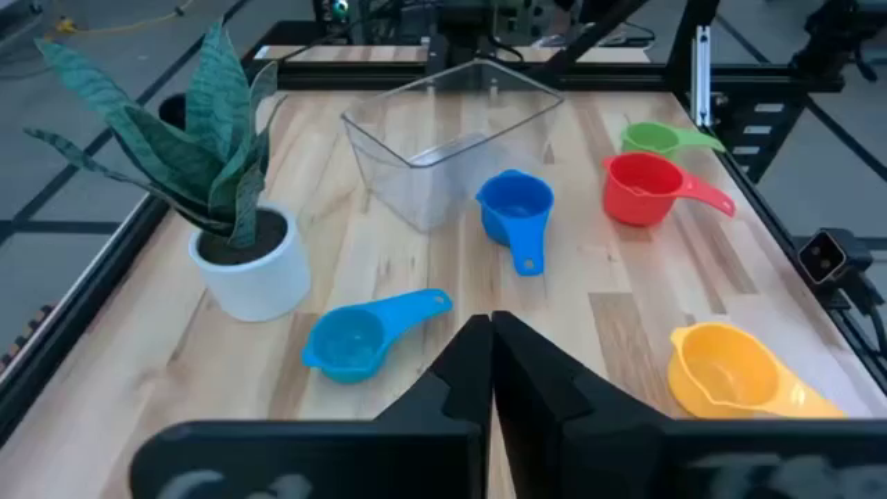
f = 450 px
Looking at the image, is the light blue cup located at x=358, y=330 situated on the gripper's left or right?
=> Left, I think.
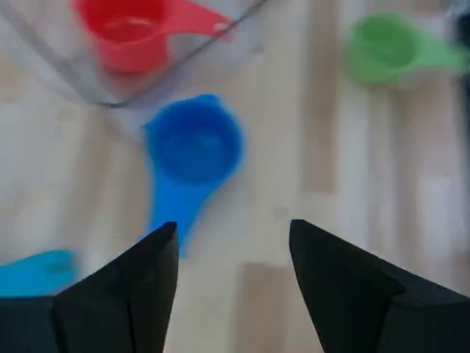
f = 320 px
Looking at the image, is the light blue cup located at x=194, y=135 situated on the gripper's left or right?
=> Left, I think.
